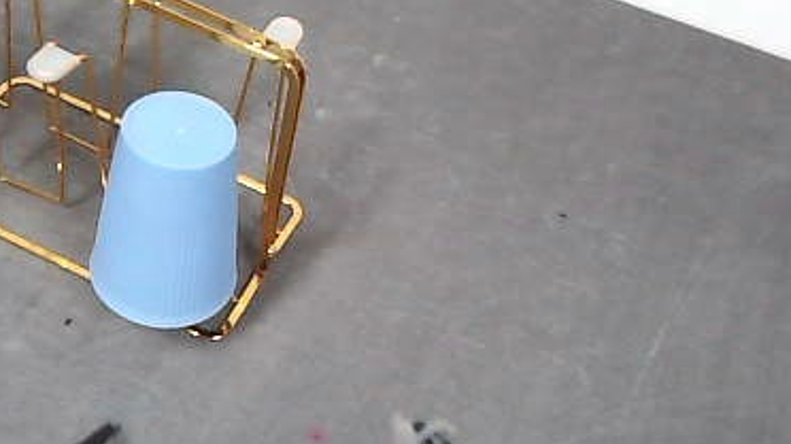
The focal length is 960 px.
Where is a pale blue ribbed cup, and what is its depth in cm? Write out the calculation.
Position in the image: (162, 264)
Opposite edges: (160, 328), (170, 92)
Apparent size = √((170 - 160)² + (328 - 92)²) = 236 px
True size ≈ 12.5 cm
Depth = focal length × true size / apparent size = 960 × 12.5 / 236 = 50.8 cm
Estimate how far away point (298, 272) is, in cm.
60.2
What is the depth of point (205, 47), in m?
0.718
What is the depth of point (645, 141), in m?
0.726
